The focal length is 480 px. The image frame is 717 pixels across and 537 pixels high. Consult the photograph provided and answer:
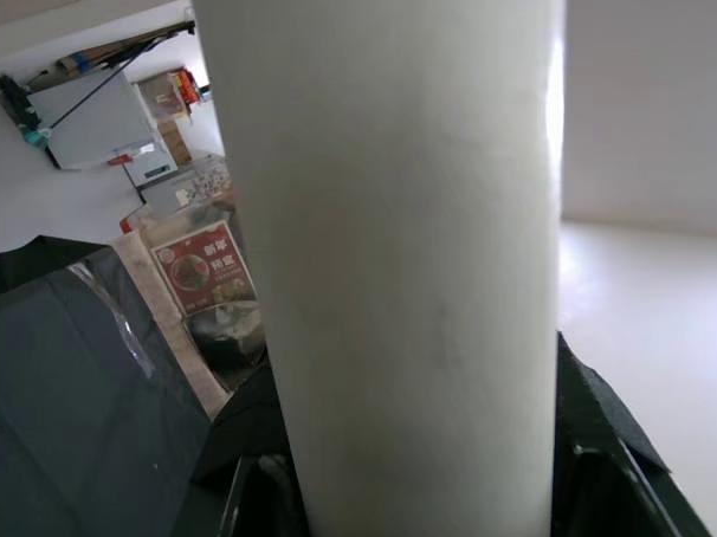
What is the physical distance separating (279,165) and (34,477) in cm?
39.6

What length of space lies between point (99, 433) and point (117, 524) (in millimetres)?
90

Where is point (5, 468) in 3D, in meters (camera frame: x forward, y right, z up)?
(0.314, -0.233, -0.132)

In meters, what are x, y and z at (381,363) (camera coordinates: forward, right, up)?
(0.053, 0.003, -0.011)

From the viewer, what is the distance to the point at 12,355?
0.385m

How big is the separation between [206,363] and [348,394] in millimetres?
1279

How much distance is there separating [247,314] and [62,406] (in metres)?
0.861

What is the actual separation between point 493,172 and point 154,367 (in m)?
0.764

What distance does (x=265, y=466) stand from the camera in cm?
6.0

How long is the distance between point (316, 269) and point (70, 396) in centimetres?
47.8

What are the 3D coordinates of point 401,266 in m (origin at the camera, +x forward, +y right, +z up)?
(0.051, 0.005, 0.000)

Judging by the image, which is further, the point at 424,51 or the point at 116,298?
the point at 116,298

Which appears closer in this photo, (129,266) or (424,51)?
(424,51)

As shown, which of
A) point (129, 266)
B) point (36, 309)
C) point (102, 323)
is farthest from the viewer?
point (129, 266)

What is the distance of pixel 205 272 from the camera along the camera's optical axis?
1.230 m

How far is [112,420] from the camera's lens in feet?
1.633

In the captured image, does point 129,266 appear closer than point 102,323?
No

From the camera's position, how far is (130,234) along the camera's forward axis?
1116 millimetres

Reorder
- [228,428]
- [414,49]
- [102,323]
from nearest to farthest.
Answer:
[414,49] → [228,428] → [102,323]

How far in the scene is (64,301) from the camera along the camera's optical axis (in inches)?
20.97

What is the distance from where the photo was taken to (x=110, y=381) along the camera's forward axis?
0.545 metres

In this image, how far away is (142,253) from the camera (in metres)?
1.136

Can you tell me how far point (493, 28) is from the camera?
4.6 centimetres
